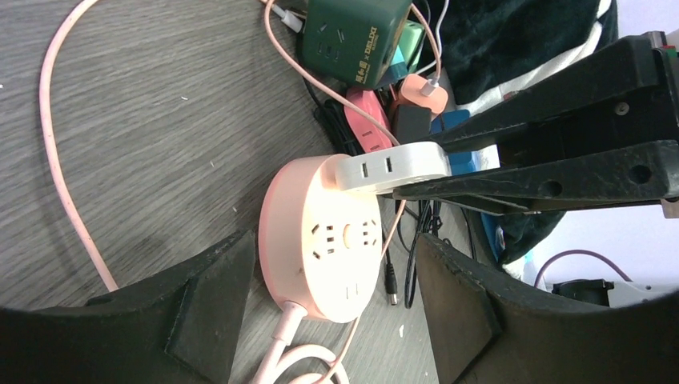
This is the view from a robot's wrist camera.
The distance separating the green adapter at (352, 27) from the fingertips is 14.0cm.
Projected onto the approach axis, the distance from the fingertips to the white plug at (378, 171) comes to 3.8cm.
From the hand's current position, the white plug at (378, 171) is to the right.
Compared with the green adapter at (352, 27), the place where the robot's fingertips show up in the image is lower.
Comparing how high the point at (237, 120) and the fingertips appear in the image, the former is higher.
